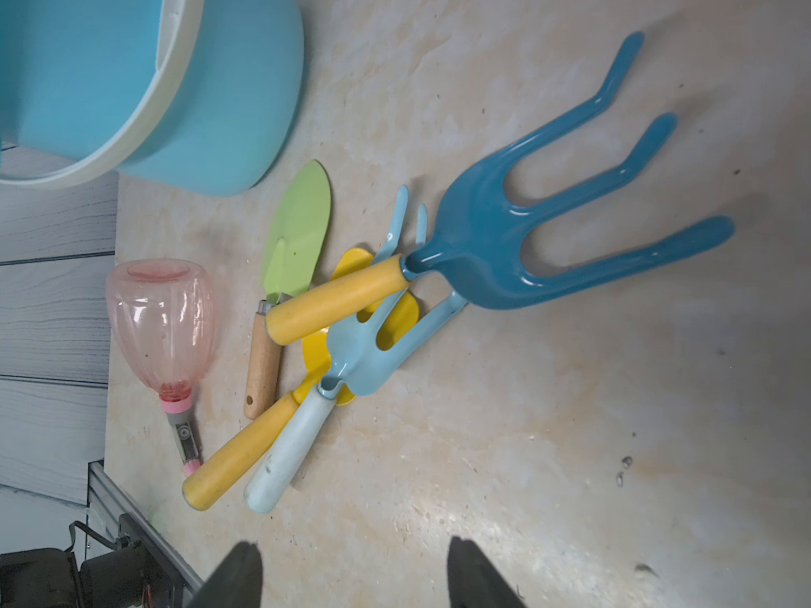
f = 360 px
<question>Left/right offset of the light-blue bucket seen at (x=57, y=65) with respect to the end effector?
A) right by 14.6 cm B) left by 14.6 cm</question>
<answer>B) left by 14.6 cm</answer>
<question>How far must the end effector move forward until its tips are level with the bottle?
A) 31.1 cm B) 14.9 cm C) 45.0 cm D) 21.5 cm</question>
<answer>D) 21.5 cm</answer>
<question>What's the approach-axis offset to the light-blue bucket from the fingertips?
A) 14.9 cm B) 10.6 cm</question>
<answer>A) 14.9 cm</answer>
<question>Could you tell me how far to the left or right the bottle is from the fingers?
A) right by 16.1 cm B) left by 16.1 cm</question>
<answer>B) left by 16.1 cm</answer>
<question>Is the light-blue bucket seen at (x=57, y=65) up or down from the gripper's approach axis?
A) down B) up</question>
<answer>B) up</answer>
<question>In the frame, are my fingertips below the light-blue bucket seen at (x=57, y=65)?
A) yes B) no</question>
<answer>A) yes</answer>
